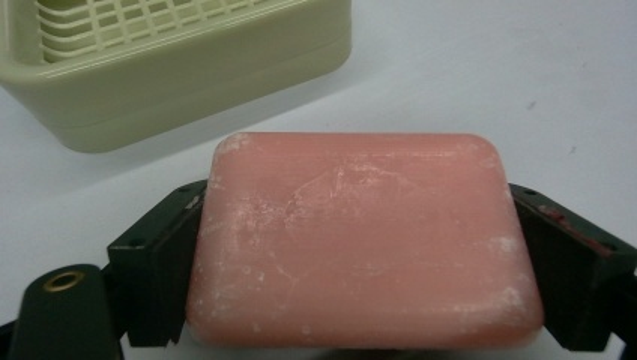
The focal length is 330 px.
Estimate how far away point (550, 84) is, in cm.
13.2
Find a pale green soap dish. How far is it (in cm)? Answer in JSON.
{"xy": [120, 68], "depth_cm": 9.7}
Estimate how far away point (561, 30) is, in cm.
14.7
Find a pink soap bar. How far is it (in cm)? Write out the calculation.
Position in the image: (361, 254)
Edge pixels: (199, 240), (523, 240)
Apparent size = 523 - 199 = 324 px
Actual size: about 7.1 cm
Distance from the camera = focal length * actual size / apparent size = 330 * 7.1 / 324 = 7.2 cm
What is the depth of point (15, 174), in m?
0.113
